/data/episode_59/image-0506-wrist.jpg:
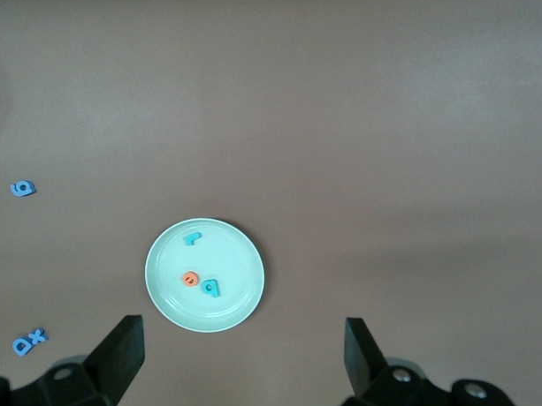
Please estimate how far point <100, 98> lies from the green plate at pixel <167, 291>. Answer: 0.34m
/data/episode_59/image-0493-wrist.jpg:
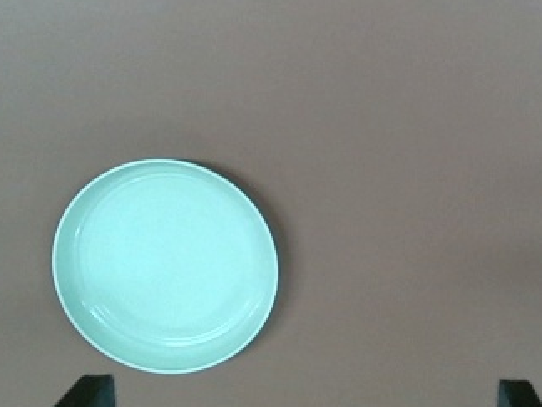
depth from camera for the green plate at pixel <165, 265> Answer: I'd estimate 0.61m.
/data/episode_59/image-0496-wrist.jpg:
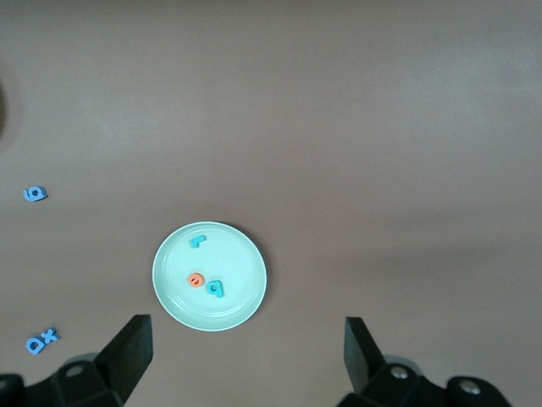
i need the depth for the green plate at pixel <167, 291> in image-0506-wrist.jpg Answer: Close to 0.58m.
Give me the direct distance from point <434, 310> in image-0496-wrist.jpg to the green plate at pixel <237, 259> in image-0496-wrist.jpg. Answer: The distance is about 0.37m.
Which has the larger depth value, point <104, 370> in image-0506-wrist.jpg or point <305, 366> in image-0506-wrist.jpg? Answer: Farther: point <305, 366> in image-0506-wrist.jpg
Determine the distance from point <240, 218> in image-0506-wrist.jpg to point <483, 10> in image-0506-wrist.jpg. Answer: ~0.50m
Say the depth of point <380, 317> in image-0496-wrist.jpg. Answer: The camera is 0.59m from point <380, 317> in image-0496-wrist.jpg.
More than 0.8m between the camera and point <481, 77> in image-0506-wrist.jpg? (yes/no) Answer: No.
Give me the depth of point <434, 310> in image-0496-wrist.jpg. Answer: About 0.59m.
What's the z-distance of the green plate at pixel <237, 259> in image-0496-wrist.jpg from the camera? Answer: The green plate at pixel <237, 259> in image-0496-wrist.jpg sits about 0.58m away.
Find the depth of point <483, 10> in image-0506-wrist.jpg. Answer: That's 0.52m.
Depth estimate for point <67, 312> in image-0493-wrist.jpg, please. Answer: It's roughly 0.61m from the lens.
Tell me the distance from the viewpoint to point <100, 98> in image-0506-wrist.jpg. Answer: About 0.55m.
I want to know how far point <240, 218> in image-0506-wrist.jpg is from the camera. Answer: The camera is 0.57m from point <240, 218> in image-0506-wrist.jpg.
